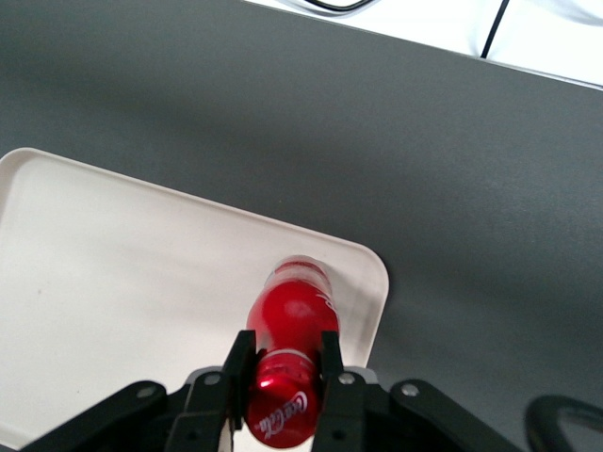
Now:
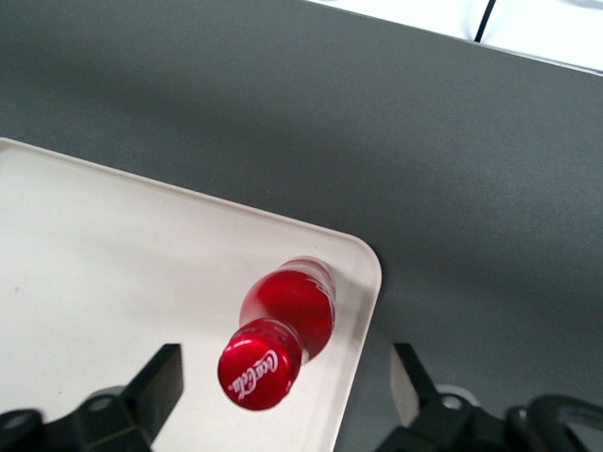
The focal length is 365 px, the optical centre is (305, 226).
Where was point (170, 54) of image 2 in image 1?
[187, 69]
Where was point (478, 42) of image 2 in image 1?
[484, 58]
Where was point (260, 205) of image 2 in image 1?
[272, 214]
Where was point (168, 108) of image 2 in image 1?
[185, 121]
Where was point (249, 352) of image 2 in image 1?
moved
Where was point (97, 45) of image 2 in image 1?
[119, 61]
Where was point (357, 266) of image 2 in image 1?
[365, 273]
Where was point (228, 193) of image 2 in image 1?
[241, 202]
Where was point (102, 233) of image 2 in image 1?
[120, 239]
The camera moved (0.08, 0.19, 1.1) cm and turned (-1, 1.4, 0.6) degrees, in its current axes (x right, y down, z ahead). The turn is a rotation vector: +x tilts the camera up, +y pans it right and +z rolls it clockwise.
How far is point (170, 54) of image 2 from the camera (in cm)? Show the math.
Match in image 1: (187, 69)
Lens distortion: small
With the camera's turn undone = (187, 69) rotated by (1, -1.4, -0.6) degrees = (174, 61)
Parallax in y = 61 - 54 = 7 px, too small to triangulate
Depth by eye: about 31.9 cm
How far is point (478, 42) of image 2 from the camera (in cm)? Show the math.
Match in image 1: (484, 58)
Lens distortion: small
With the camera's turn undone = (484, 58) rotated by (1, -1.4, -0.6) degrees = (473, 50)
Parallax in y = 50 - 42 = 8 px, too small to triangulate
Depth by eye: about 30.7 cm
